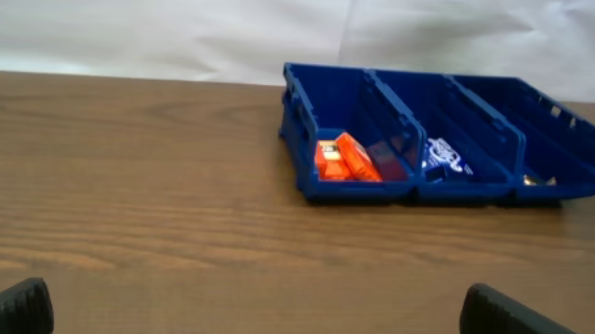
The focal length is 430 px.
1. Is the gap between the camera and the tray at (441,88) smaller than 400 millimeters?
Nope.
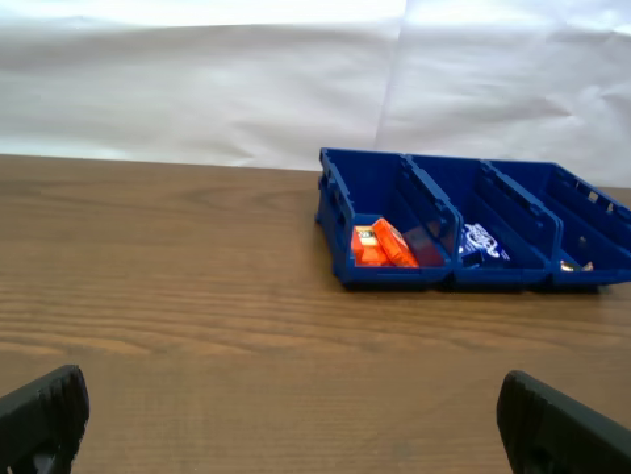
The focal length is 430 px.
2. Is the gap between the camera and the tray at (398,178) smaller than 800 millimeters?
Yep.
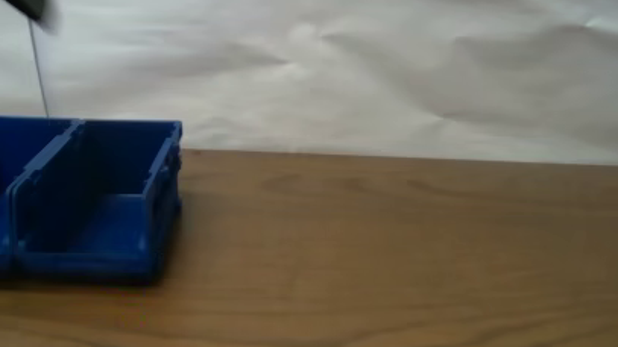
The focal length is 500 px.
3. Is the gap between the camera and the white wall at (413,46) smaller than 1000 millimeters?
Yep.
